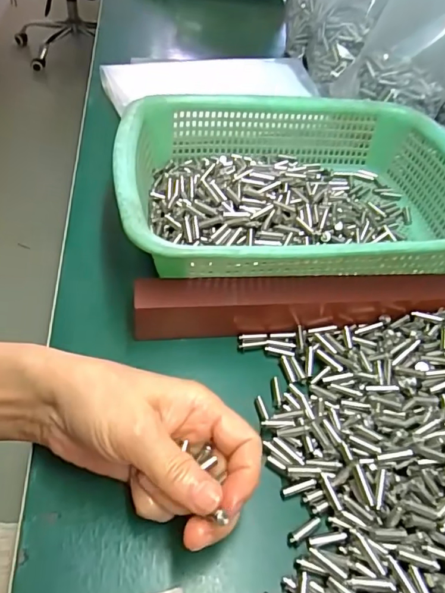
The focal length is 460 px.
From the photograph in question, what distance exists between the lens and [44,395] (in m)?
0.235

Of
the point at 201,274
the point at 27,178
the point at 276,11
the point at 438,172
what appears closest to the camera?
the point at 201,274

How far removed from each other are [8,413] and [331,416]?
0.626 feet

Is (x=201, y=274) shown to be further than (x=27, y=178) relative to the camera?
No

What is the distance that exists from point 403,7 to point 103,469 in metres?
0.540

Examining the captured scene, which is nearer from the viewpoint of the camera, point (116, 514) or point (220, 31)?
point (116, 514)

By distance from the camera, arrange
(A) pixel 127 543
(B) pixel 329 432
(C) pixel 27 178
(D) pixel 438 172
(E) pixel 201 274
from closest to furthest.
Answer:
(A) pixel 127 543
(B) pixel 329 432
(E) pixel 201 274
(D) pixel 438 172
(C) pixel 27 178

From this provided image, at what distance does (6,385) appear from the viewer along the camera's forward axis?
0.242m

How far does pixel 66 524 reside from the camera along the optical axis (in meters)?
0.246

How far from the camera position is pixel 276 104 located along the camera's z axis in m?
0.436

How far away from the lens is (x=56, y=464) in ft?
0.860

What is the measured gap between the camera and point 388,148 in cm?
46.6

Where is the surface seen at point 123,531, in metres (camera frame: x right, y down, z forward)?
(-0.052, 0.123, 0.248)

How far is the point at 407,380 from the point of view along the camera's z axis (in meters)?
0.309

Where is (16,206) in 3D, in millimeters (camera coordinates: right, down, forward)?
(-905, -401, 1992)

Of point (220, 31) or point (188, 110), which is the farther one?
point (220, 31)

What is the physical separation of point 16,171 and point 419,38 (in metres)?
1.859

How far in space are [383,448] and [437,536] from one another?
0.162ft

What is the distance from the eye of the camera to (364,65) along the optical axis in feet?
1.644

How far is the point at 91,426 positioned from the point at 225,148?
33.1 centimetres

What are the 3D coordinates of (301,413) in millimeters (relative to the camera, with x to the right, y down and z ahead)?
(50, 74, 293)

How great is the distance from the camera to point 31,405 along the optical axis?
0.240m

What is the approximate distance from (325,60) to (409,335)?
1.475 ft
